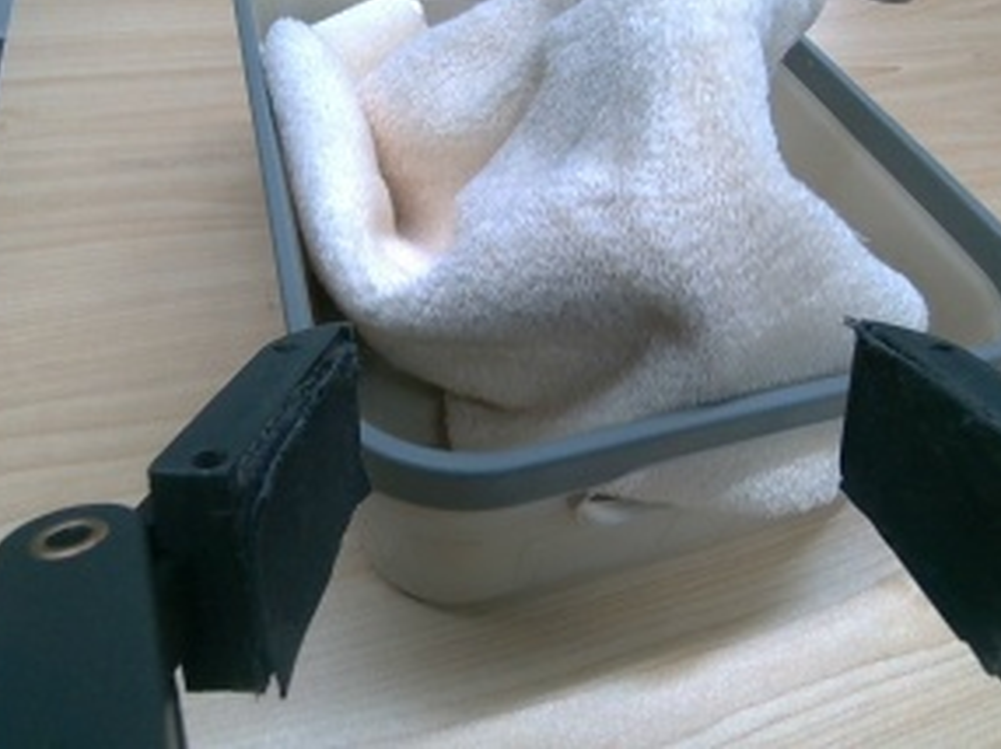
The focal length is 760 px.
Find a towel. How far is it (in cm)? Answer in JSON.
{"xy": [589, 173], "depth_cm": 15.2}
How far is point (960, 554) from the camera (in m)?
0.08
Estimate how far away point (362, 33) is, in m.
0.31
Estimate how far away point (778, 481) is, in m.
0.17
